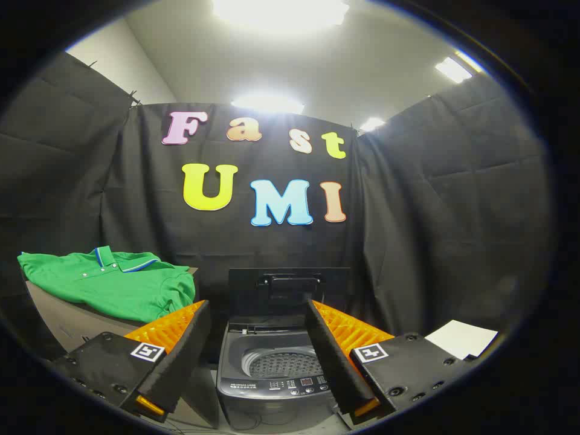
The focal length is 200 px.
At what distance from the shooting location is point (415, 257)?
37.88 inches

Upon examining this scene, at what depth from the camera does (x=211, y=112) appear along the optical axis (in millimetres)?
1141

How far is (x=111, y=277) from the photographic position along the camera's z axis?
25.1 centimetres

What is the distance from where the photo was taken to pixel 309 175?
1280 mm

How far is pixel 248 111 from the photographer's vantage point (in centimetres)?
125.5

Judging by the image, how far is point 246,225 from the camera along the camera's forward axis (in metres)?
1.084

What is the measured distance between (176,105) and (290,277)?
1.454 metres

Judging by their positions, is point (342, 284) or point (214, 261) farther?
point (214, 261)

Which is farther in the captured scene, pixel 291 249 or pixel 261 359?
pixel 291 249

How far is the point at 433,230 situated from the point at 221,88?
2.908 meters

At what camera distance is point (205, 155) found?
1.082 m

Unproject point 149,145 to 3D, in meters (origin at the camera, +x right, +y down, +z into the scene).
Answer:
(-0.817, -0.517, 0.890)

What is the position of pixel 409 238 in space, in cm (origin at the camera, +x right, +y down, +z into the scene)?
(72.6, 13.1, 102.7)

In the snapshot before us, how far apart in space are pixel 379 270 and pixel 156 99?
264.7 cm

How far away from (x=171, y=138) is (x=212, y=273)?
3.236 ft

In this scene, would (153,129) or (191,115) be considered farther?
(191,115)

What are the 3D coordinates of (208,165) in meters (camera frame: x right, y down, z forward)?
(-0.482, -0.368, 1.081)

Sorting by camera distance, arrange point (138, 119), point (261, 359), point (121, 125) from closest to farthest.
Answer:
point (261, 359)
point (121, 125)
point (138, 119)

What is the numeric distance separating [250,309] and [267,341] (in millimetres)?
125

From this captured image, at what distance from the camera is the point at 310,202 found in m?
1.234

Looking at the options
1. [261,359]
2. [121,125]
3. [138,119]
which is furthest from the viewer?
[138,119]

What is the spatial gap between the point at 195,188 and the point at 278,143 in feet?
2.128

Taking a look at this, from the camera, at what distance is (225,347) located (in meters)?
0.372
